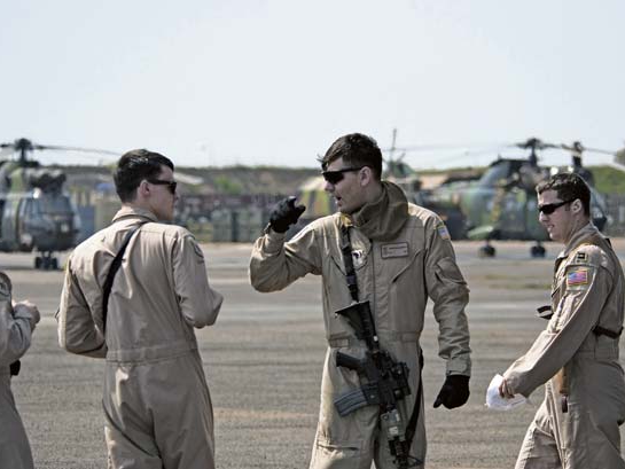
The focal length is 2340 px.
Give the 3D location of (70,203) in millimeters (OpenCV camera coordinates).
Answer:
(-7228, -925, 69804)

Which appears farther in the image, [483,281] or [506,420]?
[483,281]

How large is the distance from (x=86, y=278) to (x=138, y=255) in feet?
1.12

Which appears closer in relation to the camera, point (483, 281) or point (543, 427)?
point (543, 427)

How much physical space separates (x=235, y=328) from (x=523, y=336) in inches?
188

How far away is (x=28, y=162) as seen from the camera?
2877 inches

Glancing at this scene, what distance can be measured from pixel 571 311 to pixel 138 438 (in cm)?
223

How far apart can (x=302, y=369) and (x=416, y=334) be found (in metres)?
14.4

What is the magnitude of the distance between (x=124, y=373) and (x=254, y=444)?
7.14m

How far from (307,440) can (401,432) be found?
6.87 metres

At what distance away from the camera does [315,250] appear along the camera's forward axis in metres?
11.2

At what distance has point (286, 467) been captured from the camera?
15.4 m

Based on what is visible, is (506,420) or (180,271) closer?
(180,271)

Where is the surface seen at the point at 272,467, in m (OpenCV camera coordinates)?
(-0.26, 1.53, 15.40)

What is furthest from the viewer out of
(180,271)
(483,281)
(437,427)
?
(483,281)

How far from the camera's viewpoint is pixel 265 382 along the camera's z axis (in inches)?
918

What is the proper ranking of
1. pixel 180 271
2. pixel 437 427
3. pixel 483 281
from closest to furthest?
pixel 180 271, pixel 437 427, pixel 483 281

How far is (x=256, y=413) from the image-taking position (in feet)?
64.9

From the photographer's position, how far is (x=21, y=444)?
377 inches

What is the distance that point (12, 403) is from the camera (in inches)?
384

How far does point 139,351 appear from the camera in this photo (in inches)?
393

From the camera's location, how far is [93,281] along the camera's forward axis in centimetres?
1023

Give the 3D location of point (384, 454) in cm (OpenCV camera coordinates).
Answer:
(32, 98, 1045)
